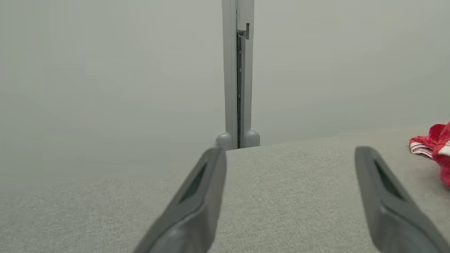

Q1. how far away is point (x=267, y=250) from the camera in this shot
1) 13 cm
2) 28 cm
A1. 2)

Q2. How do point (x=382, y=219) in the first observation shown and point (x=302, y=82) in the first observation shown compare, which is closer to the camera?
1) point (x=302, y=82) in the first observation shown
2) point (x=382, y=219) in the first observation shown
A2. 2)

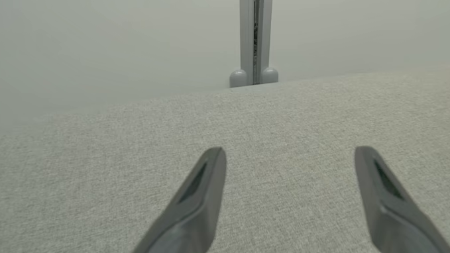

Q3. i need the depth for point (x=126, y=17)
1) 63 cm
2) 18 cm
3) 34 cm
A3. 1)

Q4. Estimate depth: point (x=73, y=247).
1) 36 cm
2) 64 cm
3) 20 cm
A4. 3)

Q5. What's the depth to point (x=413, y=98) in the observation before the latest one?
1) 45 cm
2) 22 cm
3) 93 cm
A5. 3)

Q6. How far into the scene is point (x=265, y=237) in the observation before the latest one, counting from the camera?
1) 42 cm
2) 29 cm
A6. 2)

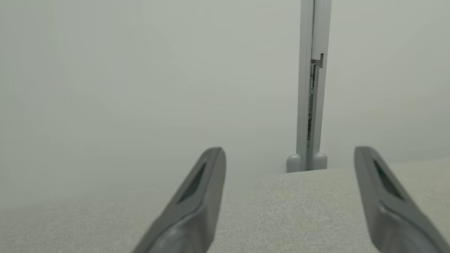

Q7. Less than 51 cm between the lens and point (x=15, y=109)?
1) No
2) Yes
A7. 1)

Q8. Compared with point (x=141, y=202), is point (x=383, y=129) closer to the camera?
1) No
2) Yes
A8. 1)

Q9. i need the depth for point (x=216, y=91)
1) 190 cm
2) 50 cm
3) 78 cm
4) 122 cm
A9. 3)

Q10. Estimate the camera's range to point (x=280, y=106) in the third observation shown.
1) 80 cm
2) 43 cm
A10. 1)

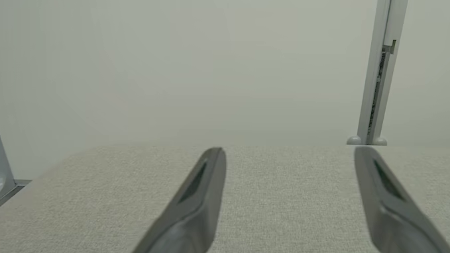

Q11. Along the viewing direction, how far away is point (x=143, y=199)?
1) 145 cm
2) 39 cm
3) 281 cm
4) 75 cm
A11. 2)

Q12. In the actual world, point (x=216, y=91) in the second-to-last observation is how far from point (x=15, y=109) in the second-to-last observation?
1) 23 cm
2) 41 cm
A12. 2)

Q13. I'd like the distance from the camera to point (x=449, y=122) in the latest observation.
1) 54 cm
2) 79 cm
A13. 2)

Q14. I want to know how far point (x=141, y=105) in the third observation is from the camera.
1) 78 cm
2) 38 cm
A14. 1)

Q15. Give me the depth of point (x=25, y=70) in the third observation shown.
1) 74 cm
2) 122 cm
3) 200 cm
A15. 1)

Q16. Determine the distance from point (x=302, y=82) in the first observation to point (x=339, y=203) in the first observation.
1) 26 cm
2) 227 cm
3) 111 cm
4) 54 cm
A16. 4)

